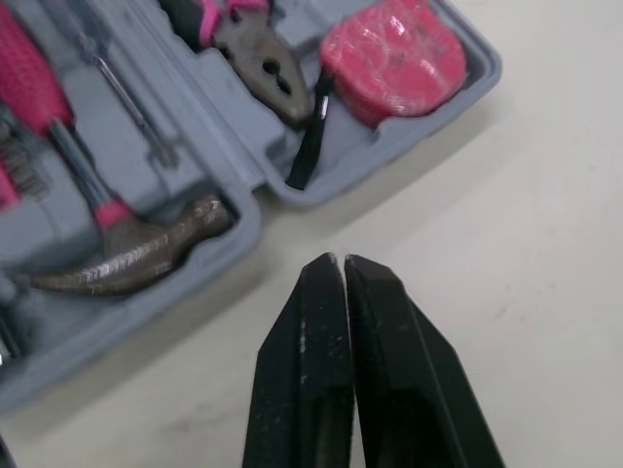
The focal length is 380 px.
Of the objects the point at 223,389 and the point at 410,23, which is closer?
the point at 223,389

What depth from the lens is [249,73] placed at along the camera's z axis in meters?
0.17

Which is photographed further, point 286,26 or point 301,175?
point 286,26

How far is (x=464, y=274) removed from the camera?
0.523 ft

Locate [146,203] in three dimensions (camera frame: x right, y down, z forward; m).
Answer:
(-0.064, -0.013, 0.147)

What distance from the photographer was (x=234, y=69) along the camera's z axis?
167mm

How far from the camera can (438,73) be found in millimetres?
166

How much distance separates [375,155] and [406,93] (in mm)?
31

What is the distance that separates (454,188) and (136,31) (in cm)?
15.6

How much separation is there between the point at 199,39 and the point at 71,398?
0.15m

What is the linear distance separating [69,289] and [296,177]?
9.4cm

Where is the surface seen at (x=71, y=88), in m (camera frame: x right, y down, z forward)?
(-0.103, -0.064, 0.162)

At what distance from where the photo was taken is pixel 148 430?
0.14 m

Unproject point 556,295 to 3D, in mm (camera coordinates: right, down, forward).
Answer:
(104, 25, 159)

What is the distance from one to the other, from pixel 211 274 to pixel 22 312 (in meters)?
0.07

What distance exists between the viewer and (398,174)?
0.556ft

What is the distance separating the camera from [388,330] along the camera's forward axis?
0.07 meters

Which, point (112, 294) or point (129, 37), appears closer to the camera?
point (112, 294)

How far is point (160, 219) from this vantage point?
14.9 cm

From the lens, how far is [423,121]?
0.529 ft
